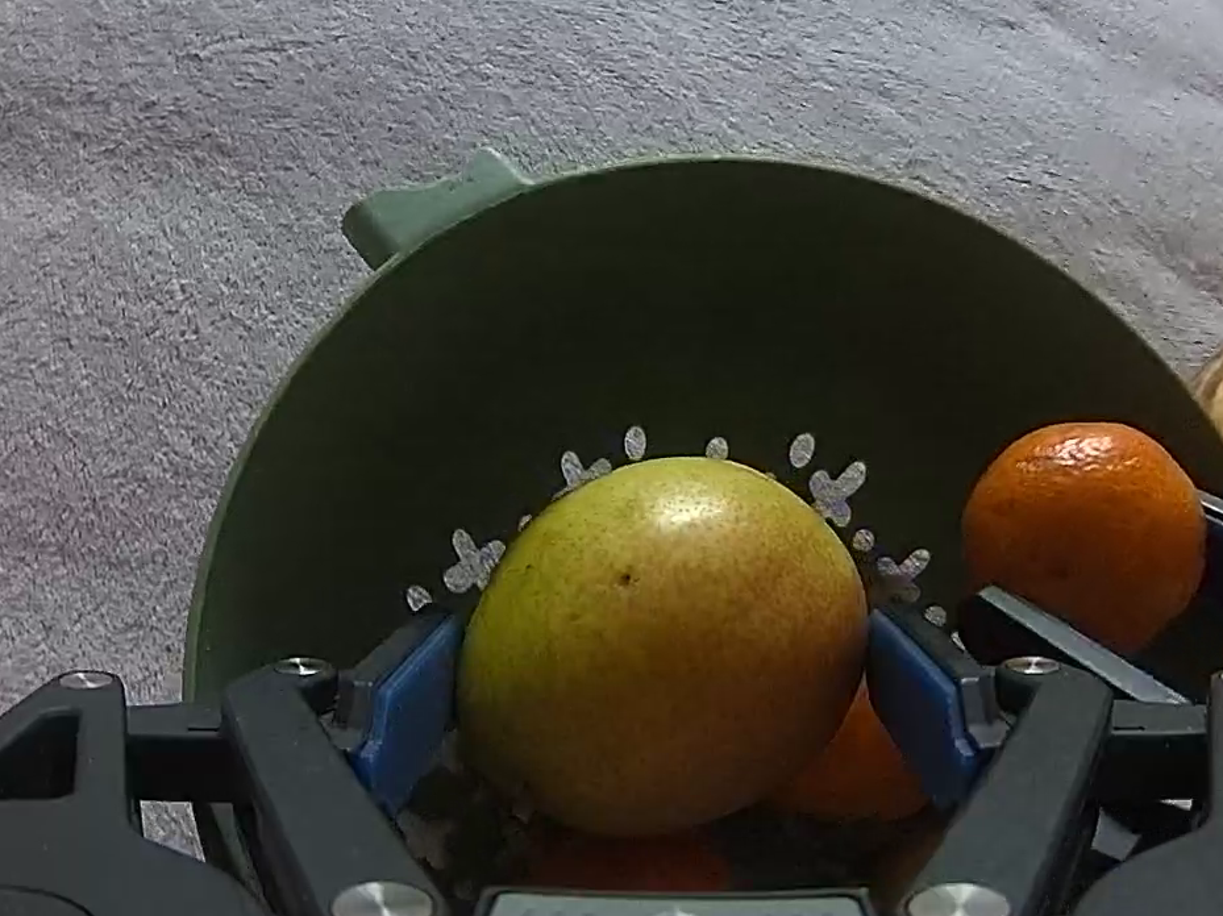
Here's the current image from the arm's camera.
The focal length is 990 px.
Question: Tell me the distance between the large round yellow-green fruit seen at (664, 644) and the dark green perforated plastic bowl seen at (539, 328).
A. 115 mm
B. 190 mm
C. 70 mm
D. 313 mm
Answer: C

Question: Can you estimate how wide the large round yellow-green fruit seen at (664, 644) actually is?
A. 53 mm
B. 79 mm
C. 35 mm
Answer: A

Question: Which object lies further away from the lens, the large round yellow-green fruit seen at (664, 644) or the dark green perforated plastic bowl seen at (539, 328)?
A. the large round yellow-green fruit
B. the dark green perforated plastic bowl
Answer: B

